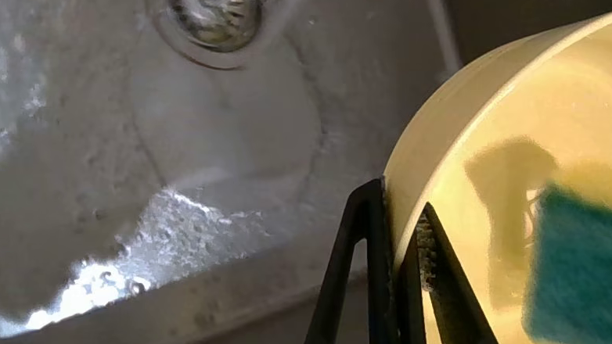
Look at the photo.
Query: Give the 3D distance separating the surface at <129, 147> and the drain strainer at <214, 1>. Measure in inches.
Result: 5.8 in
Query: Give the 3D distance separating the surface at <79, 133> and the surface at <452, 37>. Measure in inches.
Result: 14.7 in
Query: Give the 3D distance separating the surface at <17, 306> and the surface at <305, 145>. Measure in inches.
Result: 10.2 in
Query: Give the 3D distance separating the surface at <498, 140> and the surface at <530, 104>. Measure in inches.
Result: 0.6 in
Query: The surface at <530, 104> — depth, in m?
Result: 0.163 m
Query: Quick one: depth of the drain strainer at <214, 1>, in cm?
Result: 45.6 cm
